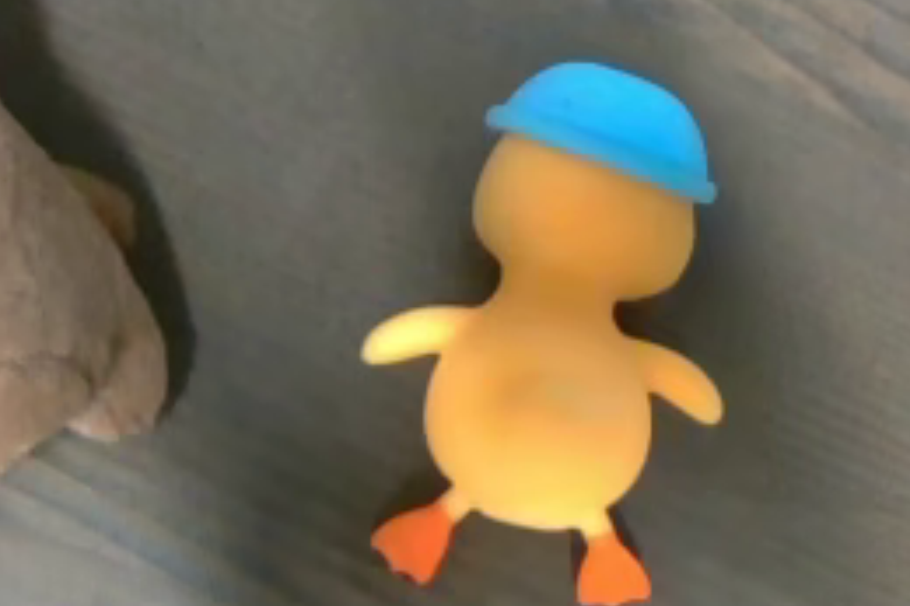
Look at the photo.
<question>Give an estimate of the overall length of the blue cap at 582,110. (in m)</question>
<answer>~0.042m</answer>
